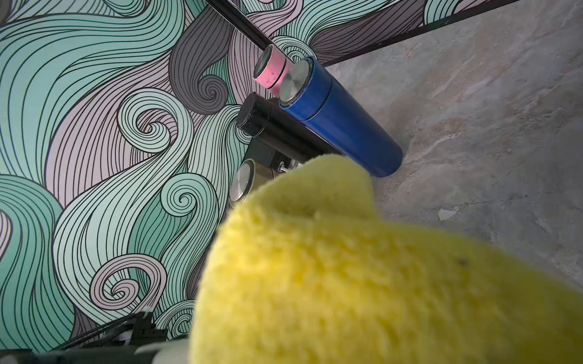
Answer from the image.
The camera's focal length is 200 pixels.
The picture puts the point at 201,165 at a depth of sixty-eight centimetres.
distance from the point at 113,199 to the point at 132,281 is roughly twenty-four centimetres
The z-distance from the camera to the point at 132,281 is sixty-two centimetres.
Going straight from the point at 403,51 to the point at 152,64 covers sixty-four centimetres.
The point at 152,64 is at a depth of fifty-six centimetres.
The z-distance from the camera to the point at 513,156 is twenty-five centimetres.
